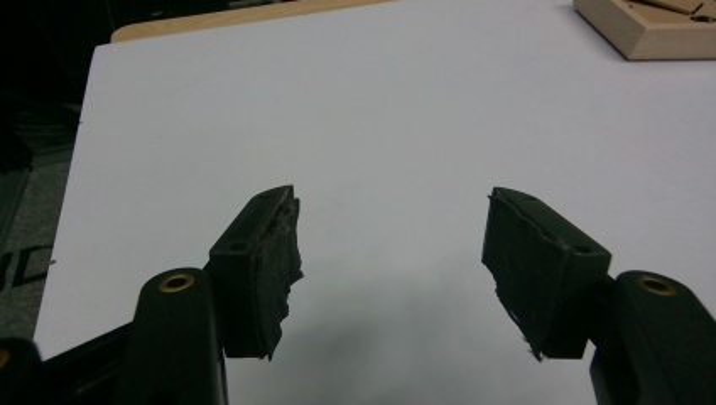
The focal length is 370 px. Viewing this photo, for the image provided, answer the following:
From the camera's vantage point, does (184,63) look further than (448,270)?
Yes

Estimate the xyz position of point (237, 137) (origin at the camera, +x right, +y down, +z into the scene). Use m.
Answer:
(-0.082, -0.045, 0.250)

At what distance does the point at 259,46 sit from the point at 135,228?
0.214 meters

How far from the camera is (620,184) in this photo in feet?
0.717

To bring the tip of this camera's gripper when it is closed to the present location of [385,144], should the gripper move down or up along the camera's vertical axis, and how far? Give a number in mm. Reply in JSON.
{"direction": "up", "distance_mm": 46}

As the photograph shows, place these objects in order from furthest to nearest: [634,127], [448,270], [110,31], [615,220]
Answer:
1. [110,31]
2. [634,127]
3. [615,220]
4. [448,270]

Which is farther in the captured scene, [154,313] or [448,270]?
[448,270]

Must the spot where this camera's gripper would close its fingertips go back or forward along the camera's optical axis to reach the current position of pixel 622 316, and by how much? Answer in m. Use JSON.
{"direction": "back", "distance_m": 0.049}

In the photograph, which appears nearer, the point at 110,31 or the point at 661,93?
the point at 661,93

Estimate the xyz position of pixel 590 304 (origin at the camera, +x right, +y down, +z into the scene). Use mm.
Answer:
(47, 21, 74)

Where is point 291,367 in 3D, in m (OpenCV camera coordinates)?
(-0.027, 0.067, 0.150)

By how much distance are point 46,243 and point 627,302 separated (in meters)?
1.325

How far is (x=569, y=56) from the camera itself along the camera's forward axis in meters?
0.322

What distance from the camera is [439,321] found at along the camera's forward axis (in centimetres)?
16.3

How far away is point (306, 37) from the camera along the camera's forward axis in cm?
34.8

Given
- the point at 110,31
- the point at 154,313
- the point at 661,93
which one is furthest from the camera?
the point at 110,31

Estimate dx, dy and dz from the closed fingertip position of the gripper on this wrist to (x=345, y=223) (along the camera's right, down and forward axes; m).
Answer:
(-0.017, 0.004, 0.086)

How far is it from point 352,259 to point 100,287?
12.2cm

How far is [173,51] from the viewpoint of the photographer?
33.2cm

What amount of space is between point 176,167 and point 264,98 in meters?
0.088

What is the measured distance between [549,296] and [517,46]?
0.324m

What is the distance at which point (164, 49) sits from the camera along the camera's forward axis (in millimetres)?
335

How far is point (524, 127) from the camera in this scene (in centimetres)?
25.6

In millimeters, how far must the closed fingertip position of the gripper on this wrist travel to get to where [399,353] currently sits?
69

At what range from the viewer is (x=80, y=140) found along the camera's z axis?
0.816 ft

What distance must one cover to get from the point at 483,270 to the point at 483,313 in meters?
0.023

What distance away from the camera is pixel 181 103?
276mm
